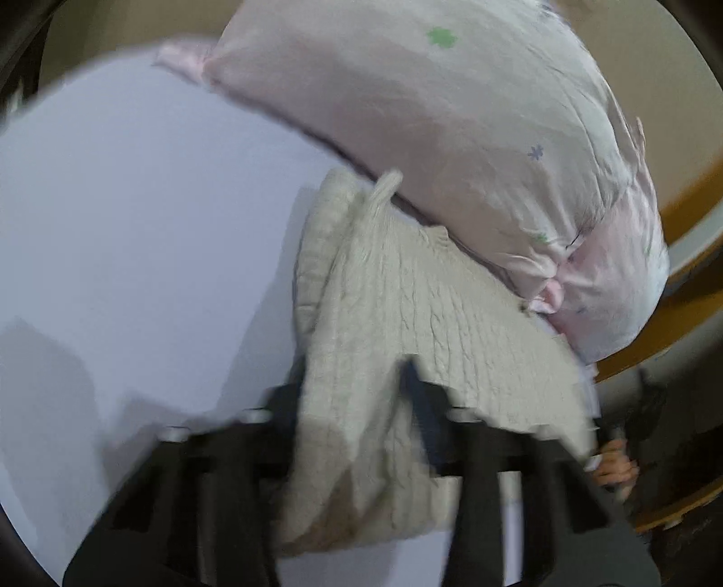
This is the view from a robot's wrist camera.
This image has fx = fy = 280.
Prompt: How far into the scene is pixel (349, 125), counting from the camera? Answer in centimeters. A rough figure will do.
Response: 19 cm

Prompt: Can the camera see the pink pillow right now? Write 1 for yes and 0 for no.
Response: 1

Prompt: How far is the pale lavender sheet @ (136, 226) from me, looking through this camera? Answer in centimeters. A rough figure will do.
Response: 9 cm

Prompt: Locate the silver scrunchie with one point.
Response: I'd need a view that shows the silver scrunchie, and this one doesn't.

